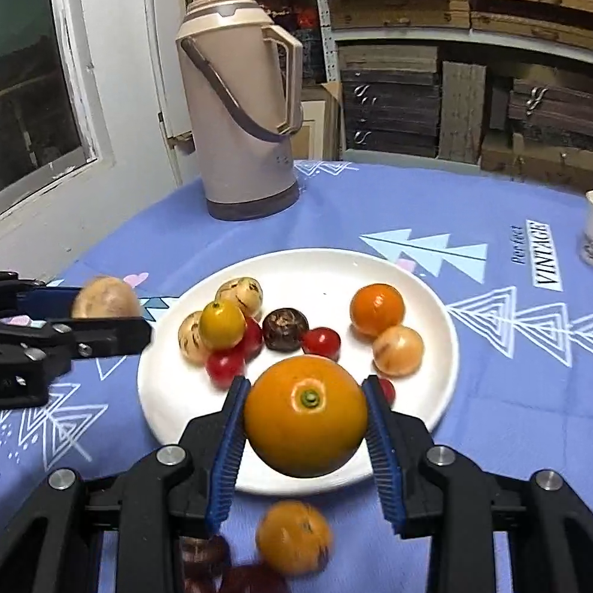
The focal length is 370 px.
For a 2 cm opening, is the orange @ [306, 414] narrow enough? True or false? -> false
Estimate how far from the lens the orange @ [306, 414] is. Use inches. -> About 3.8 in from the camera.
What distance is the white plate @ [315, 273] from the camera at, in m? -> 0.384 m or so.
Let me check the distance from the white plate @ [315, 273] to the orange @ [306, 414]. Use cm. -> 29.3 cm
